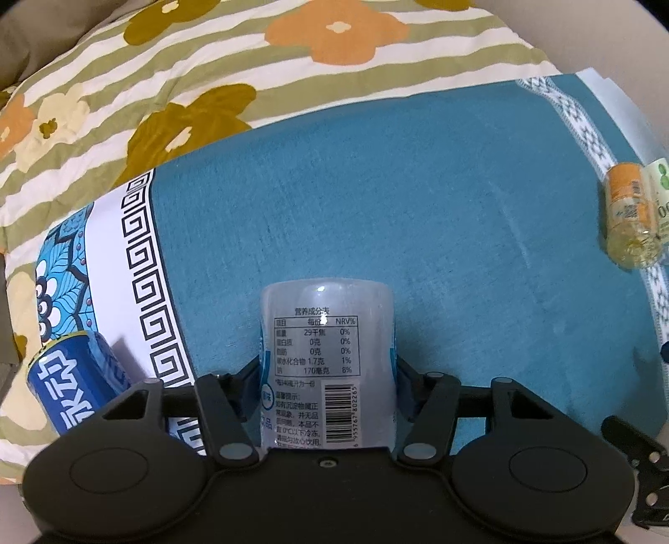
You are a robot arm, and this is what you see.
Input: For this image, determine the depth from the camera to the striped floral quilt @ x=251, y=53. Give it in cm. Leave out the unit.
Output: 44.4
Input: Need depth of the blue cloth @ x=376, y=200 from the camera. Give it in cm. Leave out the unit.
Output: 19.2
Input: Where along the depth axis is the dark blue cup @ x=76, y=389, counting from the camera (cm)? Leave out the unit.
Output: 10.9
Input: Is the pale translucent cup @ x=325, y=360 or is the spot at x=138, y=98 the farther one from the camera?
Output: spot at x=138, y=98
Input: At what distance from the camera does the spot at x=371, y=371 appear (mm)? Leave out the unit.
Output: 109
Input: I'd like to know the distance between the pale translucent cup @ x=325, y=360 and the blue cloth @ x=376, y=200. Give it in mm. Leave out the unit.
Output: 122
